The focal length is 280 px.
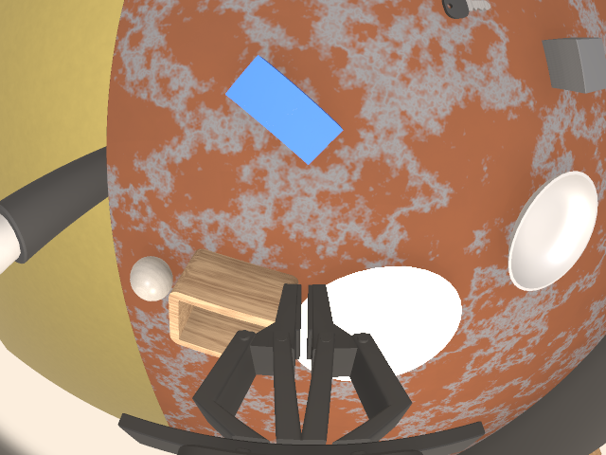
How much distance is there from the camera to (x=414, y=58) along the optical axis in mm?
145

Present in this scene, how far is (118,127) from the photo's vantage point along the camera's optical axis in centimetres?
17.1

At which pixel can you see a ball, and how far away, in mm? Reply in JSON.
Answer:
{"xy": [151, 279], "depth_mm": 198}

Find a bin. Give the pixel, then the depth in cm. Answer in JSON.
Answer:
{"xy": [223, 296], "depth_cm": 18.5}

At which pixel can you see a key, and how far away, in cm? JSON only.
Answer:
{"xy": [463, 8], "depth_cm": 11.9}

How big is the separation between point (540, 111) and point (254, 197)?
241mm

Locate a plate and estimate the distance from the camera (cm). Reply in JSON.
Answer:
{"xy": [393, 313], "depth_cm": 24.3}

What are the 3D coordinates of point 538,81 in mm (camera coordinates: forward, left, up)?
(137, -183, 113)

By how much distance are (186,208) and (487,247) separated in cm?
26.0

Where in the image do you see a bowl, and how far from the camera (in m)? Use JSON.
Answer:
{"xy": [552, 230], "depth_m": 0.194}

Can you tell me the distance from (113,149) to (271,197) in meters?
0.14

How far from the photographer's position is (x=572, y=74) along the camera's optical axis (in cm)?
10.7

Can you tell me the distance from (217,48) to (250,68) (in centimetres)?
3.6

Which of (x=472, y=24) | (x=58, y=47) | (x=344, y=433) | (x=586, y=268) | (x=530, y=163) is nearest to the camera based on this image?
(x=472, y=24)

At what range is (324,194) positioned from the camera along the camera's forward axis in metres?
0.19

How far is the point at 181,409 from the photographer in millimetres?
405

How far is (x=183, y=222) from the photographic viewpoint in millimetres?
209

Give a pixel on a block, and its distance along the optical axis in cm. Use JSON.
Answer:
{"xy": [284, 109], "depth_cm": 15.0}

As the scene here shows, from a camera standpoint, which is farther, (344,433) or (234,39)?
(344,433)

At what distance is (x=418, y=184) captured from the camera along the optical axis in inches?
7.34

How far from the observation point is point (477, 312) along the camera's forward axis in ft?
0.82

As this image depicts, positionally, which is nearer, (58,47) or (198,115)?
(198,115)

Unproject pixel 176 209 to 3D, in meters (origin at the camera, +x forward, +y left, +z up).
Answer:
(0.204, 0.101, 0.015)
